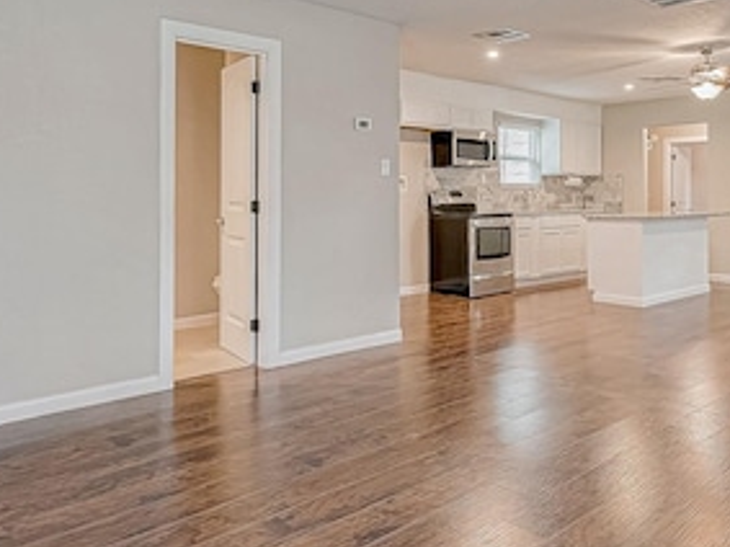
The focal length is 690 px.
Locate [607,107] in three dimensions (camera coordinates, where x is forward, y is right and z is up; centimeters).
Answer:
(949, 350, 241)

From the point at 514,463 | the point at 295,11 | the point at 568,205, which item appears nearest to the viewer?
the point at 514,463

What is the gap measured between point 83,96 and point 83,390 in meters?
1.57

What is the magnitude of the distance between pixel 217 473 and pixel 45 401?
1.31m

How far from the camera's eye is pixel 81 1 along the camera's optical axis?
3672 mm

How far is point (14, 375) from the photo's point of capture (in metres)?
3.71

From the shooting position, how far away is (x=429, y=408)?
148 inches

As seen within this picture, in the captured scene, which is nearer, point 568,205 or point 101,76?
point 101,76

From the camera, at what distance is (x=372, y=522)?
8.36 ft

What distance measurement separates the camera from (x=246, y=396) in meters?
4.10

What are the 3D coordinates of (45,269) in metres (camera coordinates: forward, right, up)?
(3.74, -1.63, 0.05)

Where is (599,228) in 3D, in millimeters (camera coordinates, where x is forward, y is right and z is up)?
(7042, 2458, 498)

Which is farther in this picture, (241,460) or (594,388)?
(594,388)

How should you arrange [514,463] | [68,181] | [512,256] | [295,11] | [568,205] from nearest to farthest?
1. [514,463]
2. [68,181]
3. [295,11]
4. [512,256]
5. [568,205]

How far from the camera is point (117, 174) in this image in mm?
3917

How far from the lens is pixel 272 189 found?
4.56 metres

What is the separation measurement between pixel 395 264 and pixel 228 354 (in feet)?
4.50

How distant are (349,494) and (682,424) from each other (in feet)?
5.68

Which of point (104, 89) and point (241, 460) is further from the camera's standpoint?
point (104, 89)

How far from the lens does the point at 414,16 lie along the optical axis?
489 cm

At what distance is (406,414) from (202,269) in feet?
9.97

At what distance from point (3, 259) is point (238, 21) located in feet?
6.28

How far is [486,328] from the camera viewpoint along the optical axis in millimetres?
5904
